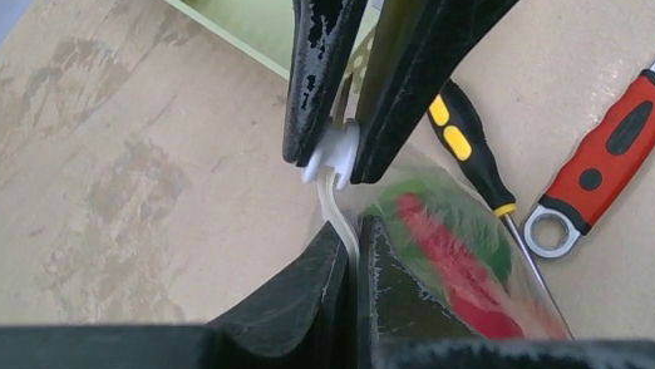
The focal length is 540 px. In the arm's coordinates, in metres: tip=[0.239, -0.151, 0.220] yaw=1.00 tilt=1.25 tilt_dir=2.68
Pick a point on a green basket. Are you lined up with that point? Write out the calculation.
Green basket: pixel (237, 3)
Where the gripper would land if lowered straight down: (482, 302)
Gap right in the image ≈ -0.189 m
Gap up in the image ≈ 0.250 m
Image right, in the arm's axes = (cos(yaw), sin(yaw)) = (cos(1.00), sin(1.00)) = (0.540, 0.841)
Image up, in the arm's axes = (-sin(yaw), cos(yaw)) = (-0.841, 0.540)
Move = gap right × image right + gap up × image up = -0.189 × (0.540, 0.841) + 0.250 × (-0.841, 0.540) = (-0.312, -0.024) m
Target = tip + move = (0.239, -0.151) + (-0.312, -0.024) = (-0.073, -0.175) m
Distance to move = √((-0.312)² + (-0.024)²) = 0.313 m
Lined up (within 0.02 m)? 0.313 ≥ 0.02, so no
